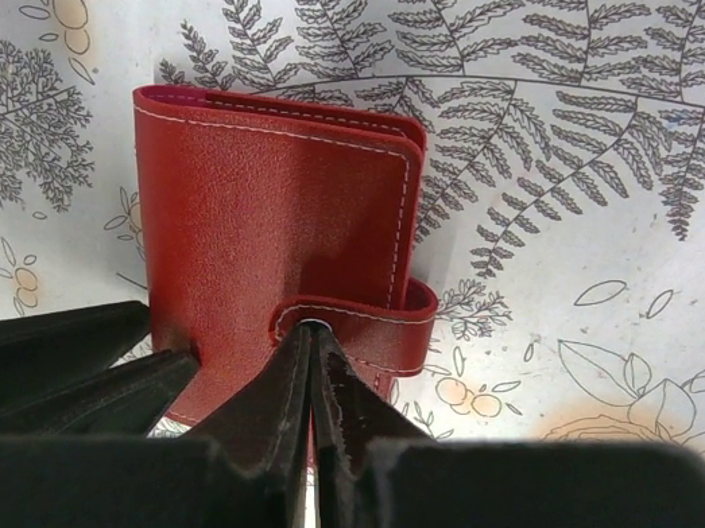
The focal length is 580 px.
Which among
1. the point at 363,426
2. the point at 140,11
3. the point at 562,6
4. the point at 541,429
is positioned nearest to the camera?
the point at 363,426

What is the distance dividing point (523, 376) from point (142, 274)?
0.119 metres

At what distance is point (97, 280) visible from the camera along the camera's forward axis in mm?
189

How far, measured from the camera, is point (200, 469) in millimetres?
33

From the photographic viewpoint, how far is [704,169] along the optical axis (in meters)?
0.129

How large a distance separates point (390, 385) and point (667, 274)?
0.242 ft

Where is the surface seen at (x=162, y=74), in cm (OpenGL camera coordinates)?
(-5.1, 5.1, -15.3)

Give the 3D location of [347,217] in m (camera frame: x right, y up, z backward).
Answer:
(-0.002, 0.011, -0.139)

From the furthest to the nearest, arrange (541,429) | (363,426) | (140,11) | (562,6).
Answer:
(541,429) → (140,11) → (562,6) → (363,426)

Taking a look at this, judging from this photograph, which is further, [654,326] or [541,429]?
[541,429]

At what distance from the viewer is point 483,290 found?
0.155 m

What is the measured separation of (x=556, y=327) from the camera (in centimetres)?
15.4

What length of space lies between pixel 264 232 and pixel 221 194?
14 mm

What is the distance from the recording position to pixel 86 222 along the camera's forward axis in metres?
0.180

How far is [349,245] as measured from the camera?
0.142 meters

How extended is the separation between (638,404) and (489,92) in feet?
0.297

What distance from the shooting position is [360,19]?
0.441 ft

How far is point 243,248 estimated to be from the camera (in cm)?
15.0

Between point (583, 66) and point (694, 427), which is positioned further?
point (694, 427)

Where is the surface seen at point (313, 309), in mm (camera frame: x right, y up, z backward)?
(-10, -12, -149)

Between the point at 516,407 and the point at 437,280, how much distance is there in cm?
4.4

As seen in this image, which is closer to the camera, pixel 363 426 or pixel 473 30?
pixel 363 426

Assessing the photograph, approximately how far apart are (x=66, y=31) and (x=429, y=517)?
16.7 centimetres
